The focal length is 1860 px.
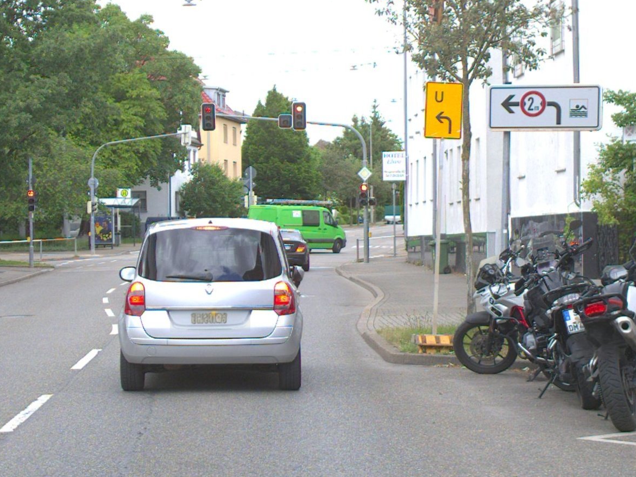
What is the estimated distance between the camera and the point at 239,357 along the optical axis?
16.0 metres

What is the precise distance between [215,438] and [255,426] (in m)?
0.88

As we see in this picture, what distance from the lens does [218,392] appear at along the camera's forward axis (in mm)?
17012

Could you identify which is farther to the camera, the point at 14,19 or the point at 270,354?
the point at 14,19

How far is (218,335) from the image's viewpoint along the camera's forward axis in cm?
1602

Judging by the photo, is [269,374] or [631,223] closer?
[269,374]

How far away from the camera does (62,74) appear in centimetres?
7735

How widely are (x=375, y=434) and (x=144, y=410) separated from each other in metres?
2.50

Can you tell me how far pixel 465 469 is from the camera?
11.9 m

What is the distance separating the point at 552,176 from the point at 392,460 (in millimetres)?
25910

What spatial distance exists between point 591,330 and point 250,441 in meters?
2.91

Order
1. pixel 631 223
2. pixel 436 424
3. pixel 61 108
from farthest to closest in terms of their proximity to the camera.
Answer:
pixel 61 108
pixel 631 223
pixel 436 424

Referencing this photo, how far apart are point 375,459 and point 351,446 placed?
82 centimetres

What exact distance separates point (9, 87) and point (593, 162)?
140 ft

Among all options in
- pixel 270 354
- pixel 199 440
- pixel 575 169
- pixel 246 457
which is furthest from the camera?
pixel 575 169

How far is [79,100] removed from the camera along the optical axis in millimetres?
72397

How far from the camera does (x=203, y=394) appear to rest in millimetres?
16745

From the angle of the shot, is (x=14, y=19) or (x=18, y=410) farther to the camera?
(x=14, y=19)

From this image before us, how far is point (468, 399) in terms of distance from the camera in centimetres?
1652

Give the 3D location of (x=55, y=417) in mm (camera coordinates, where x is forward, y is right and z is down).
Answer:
(14649, -2073, 1409)

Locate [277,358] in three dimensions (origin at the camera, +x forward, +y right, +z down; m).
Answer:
(16.09, -0.35, 1.03)

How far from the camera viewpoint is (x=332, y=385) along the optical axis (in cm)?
1806

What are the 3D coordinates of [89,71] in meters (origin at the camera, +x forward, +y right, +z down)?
(73.59, -9.05, -6.59)
